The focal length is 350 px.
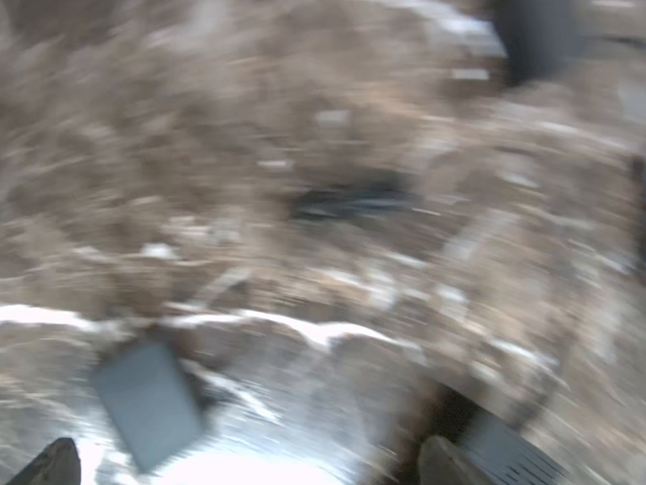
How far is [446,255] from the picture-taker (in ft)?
0.69

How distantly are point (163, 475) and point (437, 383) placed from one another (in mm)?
154

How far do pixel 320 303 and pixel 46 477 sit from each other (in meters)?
0.13

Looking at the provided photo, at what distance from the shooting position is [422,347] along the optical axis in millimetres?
205

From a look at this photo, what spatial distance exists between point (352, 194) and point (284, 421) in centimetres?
11.5

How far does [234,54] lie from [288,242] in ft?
0.28

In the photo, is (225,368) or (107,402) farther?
(225,368)

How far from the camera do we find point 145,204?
0.482 feet

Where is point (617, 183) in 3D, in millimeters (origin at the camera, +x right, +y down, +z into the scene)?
(171, -32, 254)

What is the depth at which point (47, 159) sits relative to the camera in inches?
5.15

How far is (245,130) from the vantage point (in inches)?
6.48

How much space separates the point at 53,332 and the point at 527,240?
255 mm

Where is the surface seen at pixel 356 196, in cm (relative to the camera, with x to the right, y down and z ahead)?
(1.5, -2.1, 18.7)

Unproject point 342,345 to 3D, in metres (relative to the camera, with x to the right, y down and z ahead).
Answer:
(0.009, 0.051, 0.187)

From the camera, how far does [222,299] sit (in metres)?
0.16

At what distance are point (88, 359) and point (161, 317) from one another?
37mm

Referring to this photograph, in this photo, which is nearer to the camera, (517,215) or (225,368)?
(225,368)

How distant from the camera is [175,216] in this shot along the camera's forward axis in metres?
0.15

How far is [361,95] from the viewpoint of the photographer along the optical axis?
0.615 ft

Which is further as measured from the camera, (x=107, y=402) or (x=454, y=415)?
(x=454, y=415)

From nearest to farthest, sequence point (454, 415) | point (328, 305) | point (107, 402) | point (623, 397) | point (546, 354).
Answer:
point (107, 402) < point (328, 305) < point (454, 415) < point (546, 354) < point (623, 397)

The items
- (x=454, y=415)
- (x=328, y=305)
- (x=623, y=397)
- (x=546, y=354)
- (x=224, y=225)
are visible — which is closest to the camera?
(x=224, y=225)

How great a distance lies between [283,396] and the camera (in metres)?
0.17
